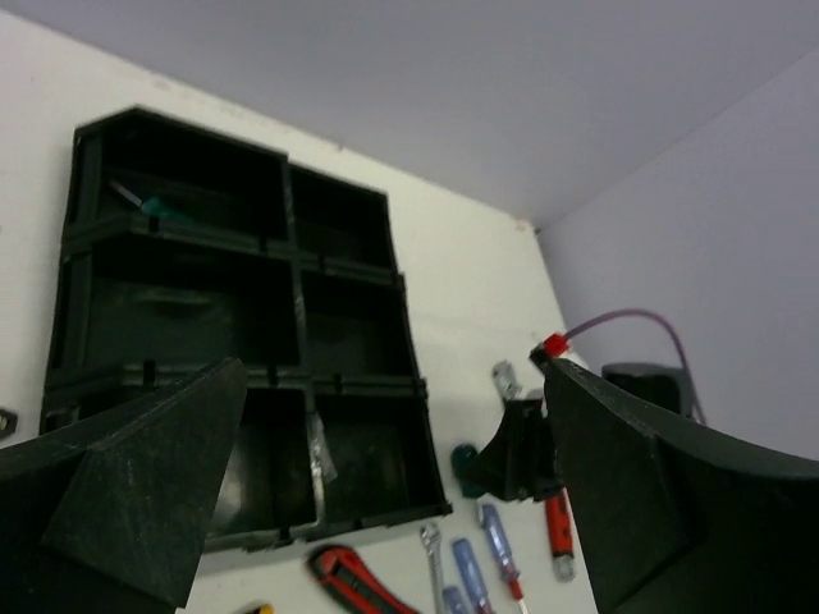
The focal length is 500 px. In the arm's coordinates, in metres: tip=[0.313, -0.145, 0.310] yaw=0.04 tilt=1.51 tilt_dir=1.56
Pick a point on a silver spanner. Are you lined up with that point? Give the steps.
Silver spanner: at (430, 534)
Going straight down, the gripper lands at: (128, 535)
Error right in the picture ≈ 0.281 m
Error up in the picture ≈ 0.036 m
Picture right, in the arm's axes = (cos(yaw), sin(yaw)) = (cos(0.04), sin(0.04)) = (0.999, 0.040)
Picture up, in the arm's axes = (-sin(yaw), cos(yaw)) = (-0.040, 0.999)
Move = error right × picture right + error up × picture up = 0.281 × (0.999, 0.040) + 0.036 × (-0.040, 0.999) = (0.279, 0.047) m
New position = tip + move = (0.313, -0.145) + (0.279, 0.047) = (0.592, -0.098) m
Distance to move = √(0.279² + 0.047²) = 0.283 m
Lined up (within 0.02 m)? 0.283 ≥ 0.02, so no
